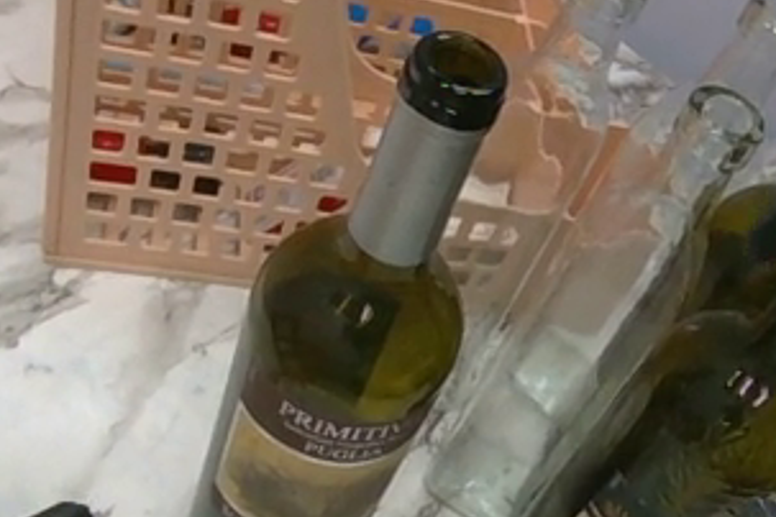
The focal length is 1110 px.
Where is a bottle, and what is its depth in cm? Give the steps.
Pixel: (354, 316)
Endpoints: (251, 293), (458, 352)
Span in the image = √((458 - 251)² + (352 - 293)²) = 215 px
Actual span ≈ 7.1 cm
Depth = focal length · actual span / span in the image = 1110 · 7.1 / 215 = 36.7 cm
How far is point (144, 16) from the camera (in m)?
0.456
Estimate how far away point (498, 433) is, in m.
0.569
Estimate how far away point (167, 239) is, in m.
0.568
